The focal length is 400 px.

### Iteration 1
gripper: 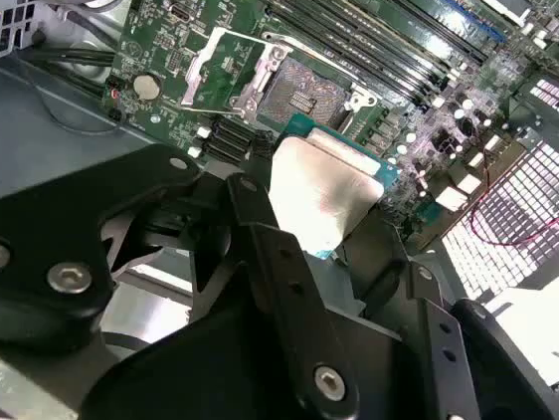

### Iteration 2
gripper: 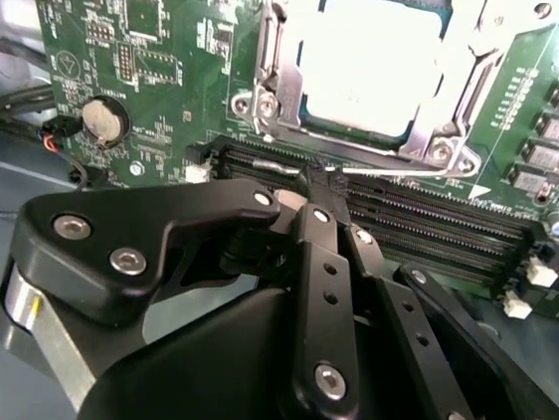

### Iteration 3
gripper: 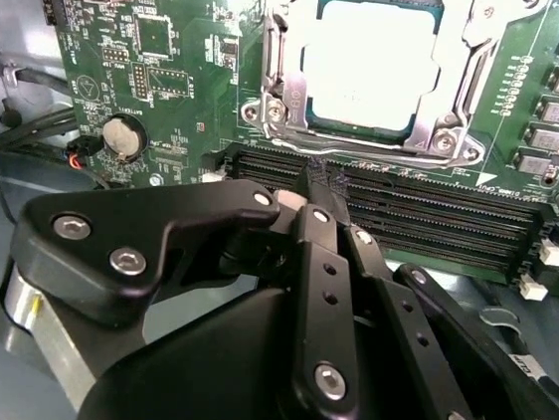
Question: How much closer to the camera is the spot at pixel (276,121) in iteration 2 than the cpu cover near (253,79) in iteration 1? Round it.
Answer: 14 centimeters

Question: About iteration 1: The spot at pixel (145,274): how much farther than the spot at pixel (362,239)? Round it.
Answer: 8 centimeters

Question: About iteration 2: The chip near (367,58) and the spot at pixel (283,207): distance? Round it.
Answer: 6 centimeters

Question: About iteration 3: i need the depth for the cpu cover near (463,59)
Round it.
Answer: 14 centimeters

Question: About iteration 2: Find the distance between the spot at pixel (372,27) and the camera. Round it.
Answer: 13 centimeters

